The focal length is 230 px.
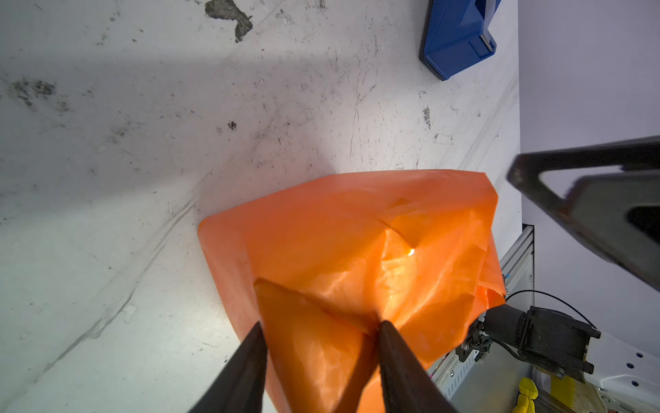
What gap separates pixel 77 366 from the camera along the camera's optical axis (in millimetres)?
139

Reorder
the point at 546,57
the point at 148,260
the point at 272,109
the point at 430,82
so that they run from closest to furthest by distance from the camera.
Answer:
1. the point at 148,260
2. the point at 272,109
3. the point at 430,82
4. the point at 546,57

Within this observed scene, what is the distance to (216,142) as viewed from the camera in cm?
17.2

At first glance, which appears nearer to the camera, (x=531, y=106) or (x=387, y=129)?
(x=387, y=129)

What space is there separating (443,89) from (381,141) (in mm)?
151

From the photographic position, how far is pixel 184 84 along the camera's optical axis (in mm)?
158

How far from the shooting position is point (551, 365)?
1.134 feet

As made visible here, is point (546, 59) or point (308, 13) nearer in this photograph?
point (308, 13)

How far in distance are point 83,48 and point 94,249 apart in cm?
10.9

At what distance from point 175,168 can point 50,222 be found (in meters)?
0.068

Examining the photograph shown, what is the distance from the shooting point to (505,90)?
17.89 inches

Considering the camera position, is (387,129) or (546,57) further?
(546,57)

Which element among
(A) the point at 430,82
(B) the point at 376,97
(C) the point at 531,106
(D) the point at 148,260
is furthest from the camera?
(C) the point at 531,106

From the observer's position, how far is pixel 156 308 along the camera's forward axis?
6.28 inches

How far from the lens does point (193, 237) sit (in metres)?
0.169

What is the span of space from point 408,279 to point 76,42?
208mm

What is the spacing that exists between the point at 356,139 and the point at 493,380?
2.082ft

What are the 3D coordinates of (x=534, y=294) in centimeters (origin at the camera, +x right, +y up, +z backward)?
(61.9, -24.5, -67.6)

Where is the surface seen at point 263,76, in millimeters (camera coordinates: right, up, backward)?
(-49, 98, -188)

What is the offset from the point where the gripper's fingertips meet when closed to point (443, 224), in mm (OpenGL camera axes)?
(51, 42, -3)

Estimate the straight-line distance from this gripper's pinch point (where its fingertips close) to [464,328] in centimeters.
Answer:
6.9

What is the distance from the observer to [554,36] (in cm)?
46.5

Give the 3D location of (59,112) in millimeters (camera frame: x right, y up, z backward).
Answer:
(-146, 48, -127)

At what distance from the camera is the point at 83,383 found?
5.57 inches

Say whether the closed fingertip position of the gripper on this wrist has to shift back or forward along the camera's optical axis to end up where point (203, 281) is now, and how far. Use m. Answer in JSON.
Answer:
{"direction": "forward", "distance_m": 0.080}

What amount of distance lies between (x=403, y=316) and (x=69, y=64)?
0.210 m

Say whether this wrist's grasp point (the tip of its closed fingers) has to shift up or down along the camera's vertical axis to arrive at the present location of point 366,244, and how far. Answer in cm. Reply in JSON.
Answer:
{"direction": "up", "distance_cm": 3.7}
